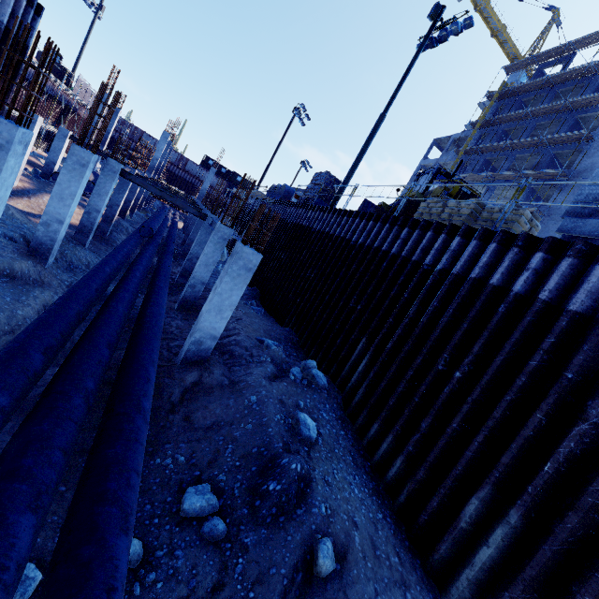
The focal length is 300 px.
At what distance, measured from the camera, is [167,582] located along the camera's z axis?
3.98 metres

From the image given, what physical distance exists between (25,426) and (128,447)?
1.19 metres

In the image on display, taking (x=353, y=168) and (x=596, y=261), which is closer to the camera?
(x=596, y=261)

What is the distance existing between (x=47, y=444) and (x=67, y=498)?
1895mm

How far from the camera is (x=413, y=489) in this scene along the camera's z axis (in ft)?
20.0

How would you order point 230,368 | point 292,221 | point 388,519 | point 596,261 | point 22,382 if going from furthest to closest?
1. point 292,221
2. point 230,368
3. point 388,519
4. point 596,261
5. point 22,382

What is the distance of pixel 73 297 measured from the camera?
6.70 m

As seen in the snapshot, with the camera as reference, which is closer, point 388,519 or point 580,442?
point 580,442

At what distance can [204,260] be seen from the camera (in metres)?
11.9

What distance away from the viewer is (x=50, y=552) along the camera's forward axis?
3842mm

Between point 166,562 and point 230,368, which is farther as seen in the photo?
point 230,368

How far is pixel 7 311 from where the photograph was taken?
24.2 feet

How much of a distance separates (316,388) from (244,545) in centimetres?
424

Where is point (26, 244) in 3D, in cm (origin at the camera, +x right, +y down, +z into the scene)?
(-998, -200, 1095)

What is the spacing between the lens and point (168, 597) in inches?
151

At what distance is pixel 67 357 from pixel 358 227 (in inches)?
397

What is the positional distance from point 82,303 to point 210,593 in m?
5.99

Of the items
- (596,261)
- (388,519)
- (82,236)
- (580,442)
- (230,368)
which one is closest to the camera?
(580,442)

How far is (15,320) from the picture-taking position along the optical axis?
7.41 metres

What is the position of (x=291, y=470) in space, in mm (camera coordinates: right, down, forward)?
(-140, 3001, 5262)

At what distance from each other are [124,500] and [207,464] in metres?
2.47

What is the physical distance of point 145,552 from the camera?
13.9ft

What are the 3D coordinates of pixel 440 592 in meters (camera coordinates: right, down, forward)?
(2.42, 5.04, 5.14)
